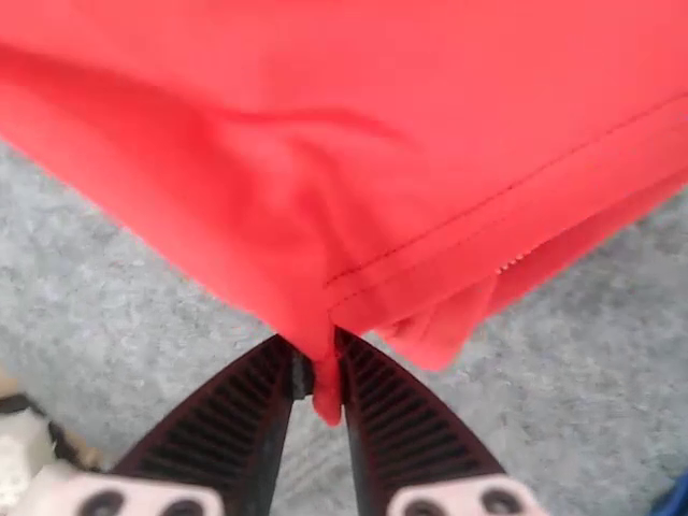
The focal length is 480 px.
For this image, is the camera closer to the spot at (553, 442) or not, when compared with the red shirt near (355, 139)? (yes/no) No
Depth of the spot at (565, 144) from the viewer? Approx. 12.2 cm
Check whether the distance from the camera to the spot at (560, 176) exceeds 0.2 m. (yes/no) No
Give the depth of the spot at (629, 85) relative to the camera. Approx. 11.4 cm
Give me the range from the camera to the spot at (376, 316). Approx. 13.7 cm
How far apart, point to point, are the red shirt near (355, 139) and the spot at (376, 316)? Approx. 4.9 cm
